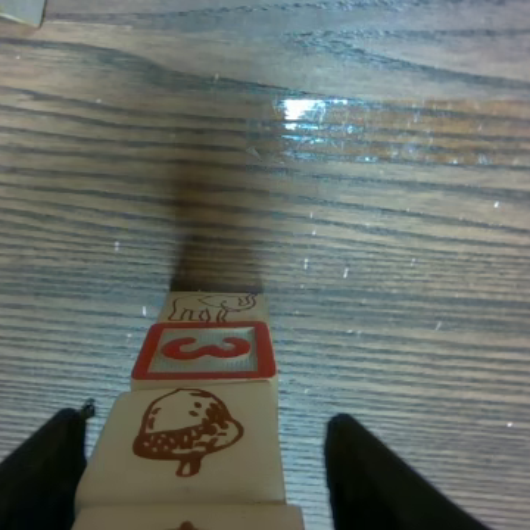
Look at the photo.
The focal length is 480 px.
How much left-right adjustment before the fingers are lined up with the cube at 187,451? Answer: 0.4cm to the left.
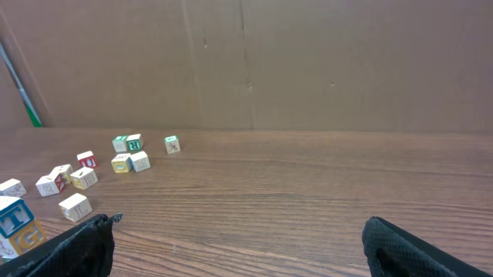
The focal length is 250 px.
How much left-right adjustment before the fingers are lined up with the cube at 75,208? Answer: 26.6cm to the left.
